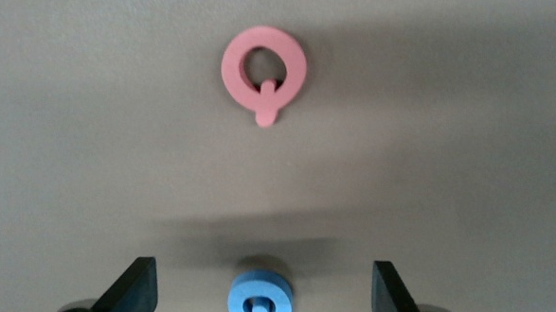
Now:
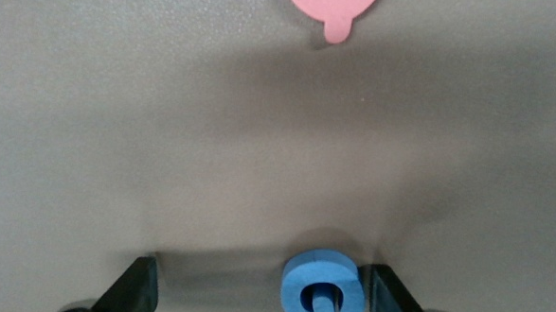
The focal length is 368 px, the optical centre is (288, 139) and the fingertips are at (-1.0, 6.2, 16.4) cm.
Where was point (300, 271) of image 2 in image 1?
[242, 287]
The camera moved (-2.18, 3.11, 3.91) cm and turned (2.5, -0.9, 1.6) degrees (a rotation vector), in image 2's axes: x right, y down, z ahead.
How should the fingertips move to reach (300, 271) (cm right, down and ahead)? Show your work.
Same point in image 1: (242, 287)
Lens distortion: small
Corrected for the turn = (242, 287) rotated by (-2.5, 0.9, -1.6) degrees = (251, 307)
Parallax in x = 251 − 300 = -49 px
Pixels from centre = 251 − 288 = -37 px
Depth = (focal length × move right − pixels from centre × move ahead) / parallax = (368 × (-2.18) − (-37) × 3.91) / (-49) = (-802.24 − (-144.67)) / (-49) = -657.57 / (-49) = 13.4 cm
Right of the camera = (x − centre x) × depth / focal length = (300 − 288) × 13.4 / 368 = 0.4 cm
Down from the camera = (y − centre y) × depth / focal length = (271 − 139) × 13.4 / 368 = 4.8 cm
From the fingertips = (right, down, depth) − fingertips = (0.4, 4.8, 13.4) − (-1.0, 6.2, 16.4) = (1.4, -1.4, -3.0) cm
Between the fingers? maybe
